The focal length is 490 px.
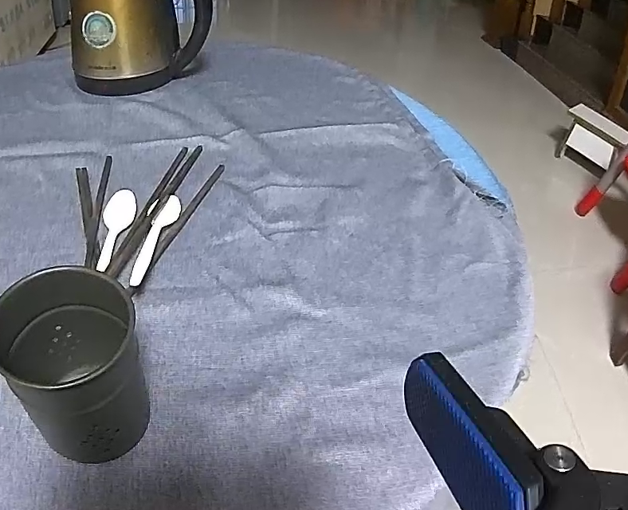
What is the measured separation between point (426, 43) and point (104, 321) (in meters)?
3.00

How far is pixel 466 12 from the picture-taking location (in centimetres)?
362.2

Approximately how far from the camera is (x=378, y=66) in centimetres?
238.6

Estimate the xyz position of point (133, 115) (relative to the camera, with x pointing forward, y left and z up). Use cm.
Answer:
(57.4, 22.6, 17.7)

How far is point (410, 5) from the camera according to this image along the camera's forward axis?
3521 mm

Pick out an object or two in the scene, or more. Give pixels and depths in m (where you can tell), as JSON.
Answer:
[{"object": "bronze electric kettle", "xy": [131, 22], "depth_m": 0.561}, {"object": "dark metal utensil cup", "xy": [71, 365]}]

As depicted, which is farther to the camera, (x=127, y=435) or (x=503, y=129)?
(x=503, y=129)

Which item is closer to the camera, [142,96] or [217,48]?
[142,96]

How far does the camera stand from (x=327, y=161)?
538mm

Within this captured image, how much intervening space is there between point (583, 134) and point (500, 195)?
1.64 meters

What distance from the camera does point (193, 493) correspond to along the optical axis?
26.2 cm

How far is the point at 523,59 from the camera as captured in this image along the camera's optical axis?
275.0 centimetres

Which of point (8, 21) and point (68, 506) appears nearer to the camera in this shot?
point (68, 506)

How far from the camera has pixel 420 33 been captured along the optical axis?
2.96m

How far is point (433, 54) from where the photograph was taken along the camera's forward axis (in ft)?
8.72

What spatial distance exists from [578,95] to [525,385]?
76.76 inches

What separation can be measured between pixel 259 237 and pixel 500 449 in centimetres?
36.4

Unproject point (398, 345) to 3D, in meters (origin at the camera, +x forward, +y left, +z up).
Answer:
(0.366, -0.065, -0.068)
